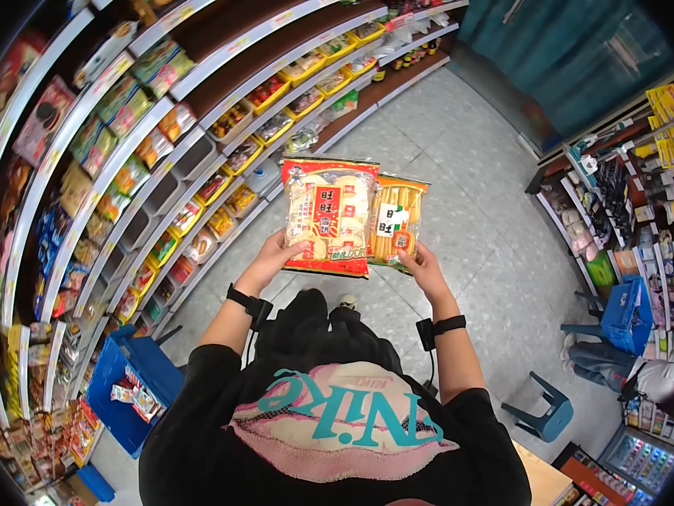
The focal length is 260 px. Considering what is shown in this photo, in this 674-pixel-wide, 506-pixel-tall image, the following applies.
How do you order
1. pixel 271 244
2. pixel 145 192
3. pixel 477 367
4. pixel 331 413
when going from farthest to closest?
pixel 145 192 → pixel 271 244 → pixel 477 367 → pixel 331 413

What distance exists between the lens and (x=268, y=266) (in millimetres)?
479

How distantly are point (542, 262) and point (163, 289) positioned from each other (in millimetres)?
2455

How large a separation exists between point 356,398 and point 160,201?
1.07 meters

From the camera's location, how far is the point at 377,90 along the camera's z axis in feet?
4.66

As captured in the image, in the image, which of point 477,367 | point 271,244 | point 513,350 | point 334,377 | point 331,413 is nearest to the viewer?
point 331,413

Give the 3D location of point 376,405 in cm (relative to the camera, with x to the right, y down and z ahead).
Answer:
(4.8, 18.4, 27.2)

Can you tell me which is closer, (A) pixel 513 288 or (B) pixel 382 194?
(B) pixel 382 194

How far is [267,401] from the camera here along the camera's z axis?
255 mm

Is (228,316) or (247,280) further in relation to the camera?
(247,280)

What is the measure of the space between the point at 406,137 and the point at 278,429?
1.65 m

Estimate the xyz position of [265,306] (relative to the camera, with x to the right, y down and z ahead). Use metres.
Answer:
(-0.150, 0.112, 0.518)

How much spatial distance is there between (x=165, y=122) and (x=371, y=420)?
0.82m

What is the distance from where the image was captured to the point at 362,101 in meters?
1.40

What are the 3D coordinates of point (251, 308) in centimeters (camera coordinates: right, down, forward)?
(-16.2, 10.4, 46.3)

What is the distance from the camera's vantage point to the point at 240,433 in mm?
196

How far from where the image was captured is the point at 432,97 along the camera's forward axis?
149.3 centimetres

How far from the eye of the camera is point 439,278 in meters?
0.51

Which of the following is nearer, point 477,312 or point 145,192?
point 145,192

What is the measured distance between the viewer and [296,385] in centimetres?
27.8

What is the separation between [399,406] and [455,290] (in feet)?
4.31

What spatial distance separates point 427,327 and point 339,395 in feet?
0.94

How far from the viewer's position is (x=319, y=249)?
1.606ft
